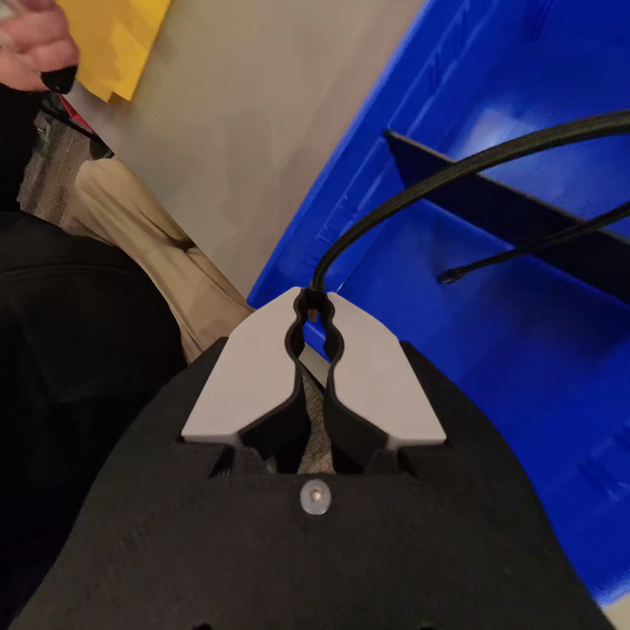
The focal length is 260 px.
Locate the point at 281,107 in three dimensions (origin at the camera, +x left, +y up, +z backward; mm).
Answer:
(37, 225, -287)

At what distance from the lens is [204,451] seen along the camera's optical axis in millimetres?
60

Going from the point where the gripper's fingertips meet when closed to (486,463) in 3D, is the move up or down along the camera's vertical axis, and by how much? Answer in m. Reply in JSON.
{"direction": "down", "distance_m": 0.043}

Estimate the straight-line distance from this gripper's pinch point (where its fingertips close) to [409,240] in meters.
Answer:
0.128

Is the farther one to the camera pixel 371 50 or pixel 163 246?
pixel 163 246

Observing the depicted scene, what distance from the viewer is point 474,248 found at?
0.679ft

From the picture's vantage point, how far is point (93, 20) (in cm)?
31.6

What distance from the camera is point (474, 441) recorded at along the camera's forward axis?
0.063m

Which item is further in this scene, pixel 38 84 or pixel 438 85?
pixel 38 84

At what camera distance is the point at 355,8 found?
9.94 inches

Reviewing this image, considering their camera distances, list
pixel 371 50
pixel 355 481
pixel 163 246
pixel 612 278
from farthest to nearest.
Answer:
pixel 163 246 → pixel 371 50 → pixel 612 278 → pixel 355 481

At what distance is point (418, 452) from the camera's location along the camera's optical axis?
6.1 cm

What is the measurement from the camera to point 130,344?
30.4 cm

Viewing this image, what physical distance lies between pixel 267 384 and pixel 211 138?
365 mm

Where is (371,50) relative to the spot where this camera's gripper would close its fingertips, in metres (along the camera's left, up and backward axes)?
(-0.052, 0.236, -0.102)

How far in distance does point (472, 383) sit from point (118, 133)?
1.884 ft

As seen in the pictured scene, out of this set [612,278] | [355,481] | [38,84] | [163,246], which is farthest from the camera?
[163,246]

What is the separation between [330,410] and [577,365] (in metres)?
0.205

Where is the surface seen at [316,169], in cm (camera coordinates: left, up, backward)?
(-0.1, 14.8, -26.9)

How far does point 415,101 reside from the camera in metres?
0.166

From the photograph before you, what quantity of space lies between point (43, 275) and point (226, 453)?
1.112 ft

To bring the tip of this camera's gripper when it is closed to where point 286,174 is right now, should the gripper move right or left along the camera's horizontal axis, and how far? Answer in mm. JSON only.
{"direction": "left", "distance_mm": 31}

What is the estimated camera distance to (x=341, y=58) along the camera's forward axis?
0.847 feet

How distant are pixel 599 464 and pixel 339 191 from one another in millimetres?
204

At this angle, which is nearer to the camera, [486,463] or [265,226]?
[486,463]

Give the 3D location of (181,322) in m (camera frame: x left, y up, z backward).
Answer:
(0.184, -0.011, -0.365)

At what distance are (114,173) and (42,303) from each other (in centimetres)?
28.9
